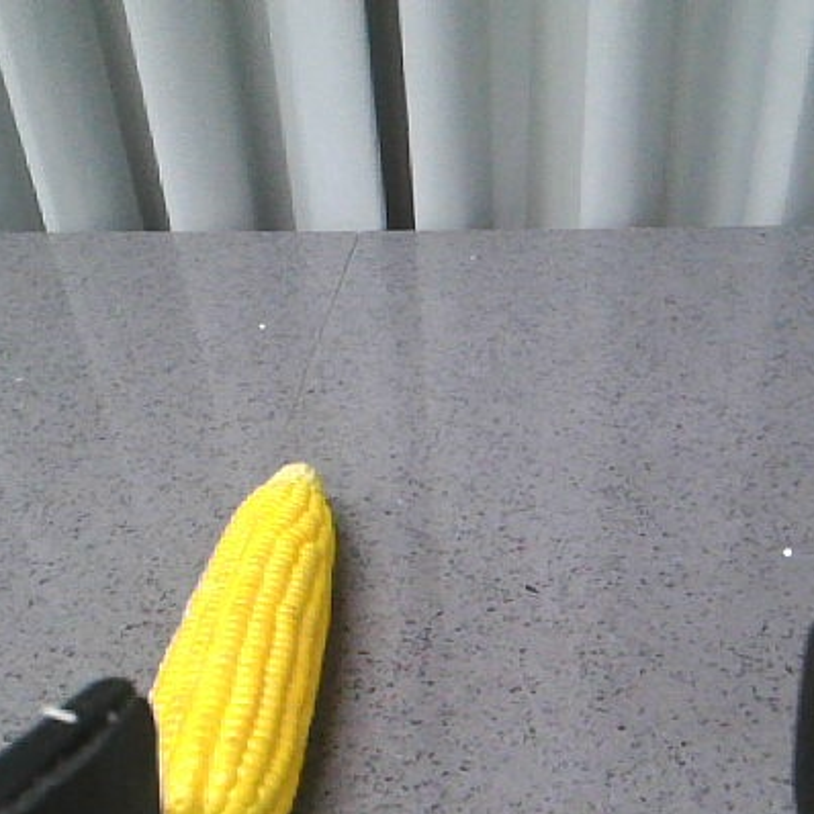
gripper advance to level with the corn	159 millimeters
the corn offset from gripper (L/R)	left 73 millimeters
